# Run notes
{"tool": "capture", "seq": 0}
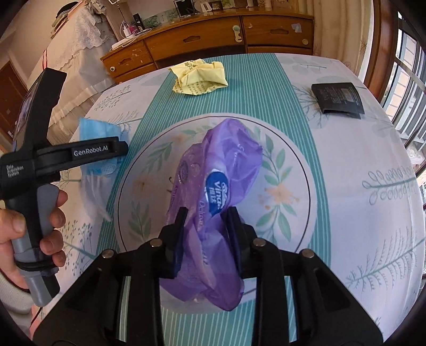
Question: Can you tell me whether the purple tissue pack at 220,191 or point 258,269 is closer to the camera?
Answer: Point 258,269

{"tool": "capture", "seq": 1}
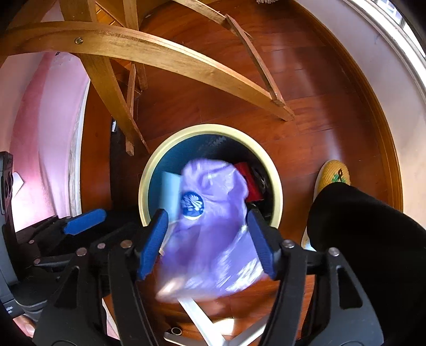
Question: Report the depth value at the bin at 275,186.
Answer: 21.0 cm

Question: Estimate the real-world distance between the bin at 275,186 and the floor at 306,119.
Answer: 35.1 cm

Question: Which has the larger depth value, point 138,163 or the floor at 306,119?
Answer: Point 138,163

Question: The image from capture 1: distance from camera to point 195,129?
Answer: 25.4 cm

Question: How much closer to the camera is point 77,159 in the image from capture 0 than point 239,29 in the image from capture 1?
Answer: 25.0 cm

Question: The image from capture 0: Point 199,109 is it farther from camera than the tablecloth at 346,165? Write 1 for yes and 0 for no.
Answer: 1

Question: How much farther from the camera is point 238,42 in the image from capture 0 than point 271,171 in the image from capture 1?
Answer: 38.4 cm

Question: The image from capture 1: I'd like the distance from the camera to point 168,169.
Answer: 32.8 cm

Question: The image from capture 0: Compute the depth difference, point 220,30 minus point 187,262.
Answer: 47.1 cm

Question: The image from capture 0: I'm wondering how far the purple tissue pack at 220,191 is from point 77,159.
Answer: 15.0 cm

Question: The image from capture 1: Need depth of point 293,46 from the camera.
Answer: 45.4 cm

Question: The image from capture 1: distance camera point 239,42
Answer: 54.4 cm

